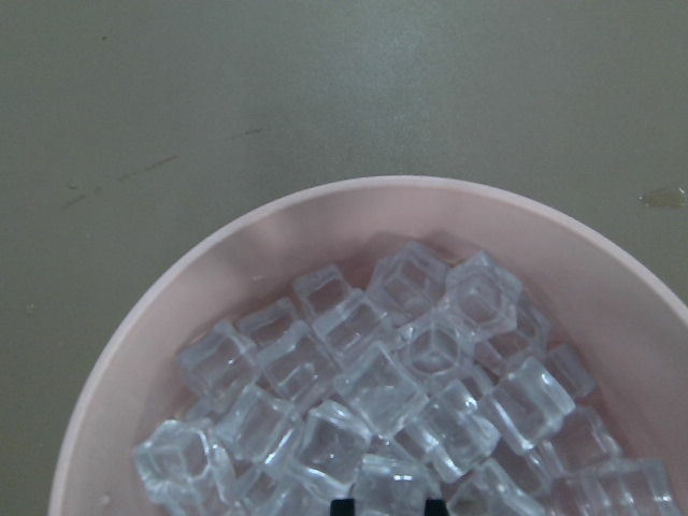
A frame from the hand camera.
| the spot at pixel (110,460) observed depth | 16 cm |
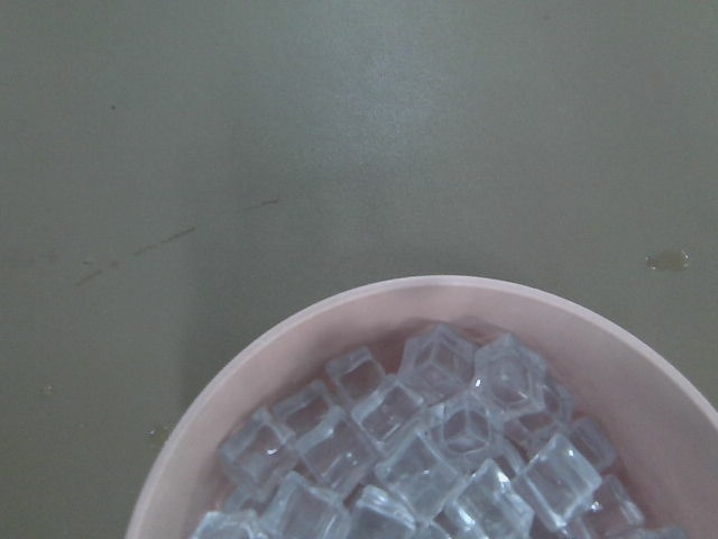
| the spot at pixel (245,133) observed depth | 30 cm |
